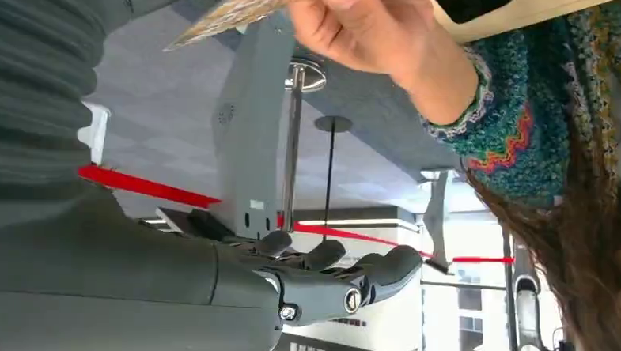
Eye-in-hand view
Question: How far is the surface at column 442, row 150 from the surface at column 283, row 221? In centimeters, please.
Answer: 205.1 centimeters.

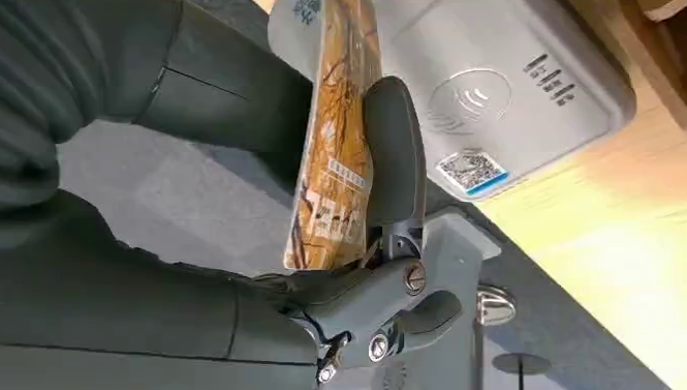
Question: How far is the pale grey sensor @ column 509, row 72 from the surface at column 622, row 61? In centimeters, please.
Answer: 5.0 centimeters.

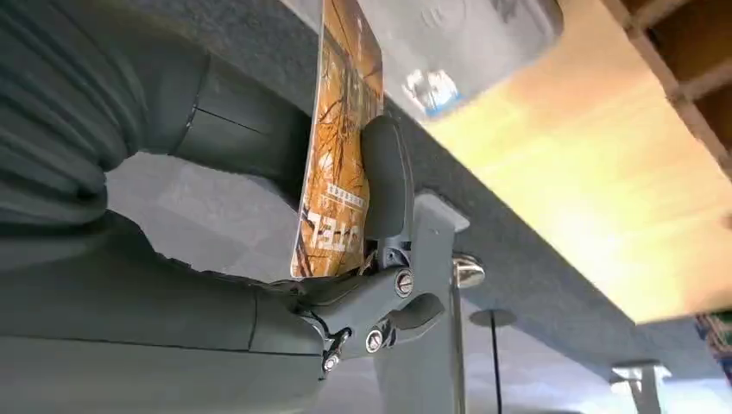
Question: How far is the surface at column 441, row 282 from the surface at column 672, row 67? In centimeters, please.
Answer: 131.9 centimeters.

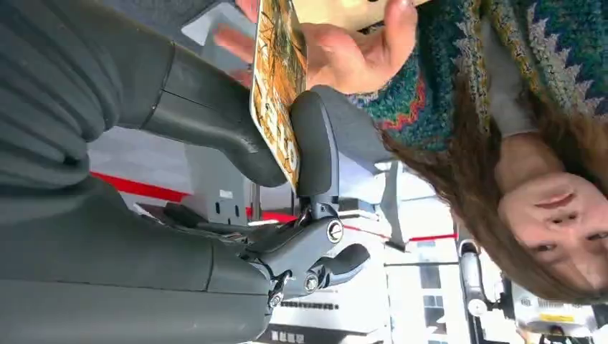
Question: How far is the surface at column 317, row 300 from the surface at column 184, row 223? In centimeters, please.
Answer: 529.2 centimeters.

